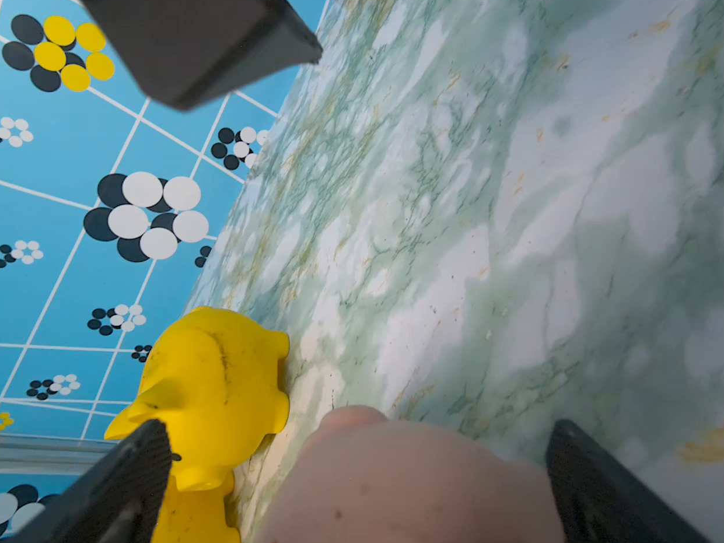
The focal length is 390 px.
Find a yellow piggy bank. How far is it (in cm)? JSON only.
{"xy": [212, 393], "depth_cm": 25.2}
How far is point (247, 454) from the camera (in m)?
0.259
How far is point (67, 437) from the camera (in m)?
0.738
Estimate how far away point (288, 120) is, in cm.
51.1
